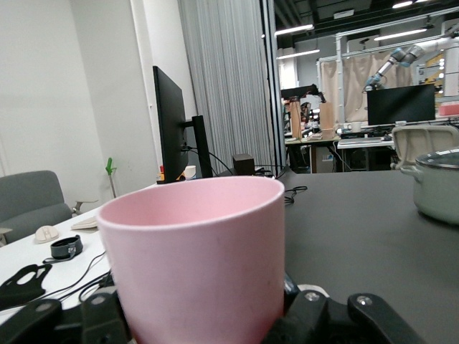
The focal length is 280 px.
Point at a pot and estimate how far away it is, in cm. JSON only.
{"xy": [437, 187], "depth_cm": 62.6}
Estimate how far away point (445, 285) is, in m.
0.44
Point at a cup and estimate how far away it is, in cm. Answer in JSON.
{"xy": [196, 259], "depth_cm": 7.9}
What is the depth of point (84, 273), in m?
0.63
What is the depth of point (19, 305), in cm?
53.8
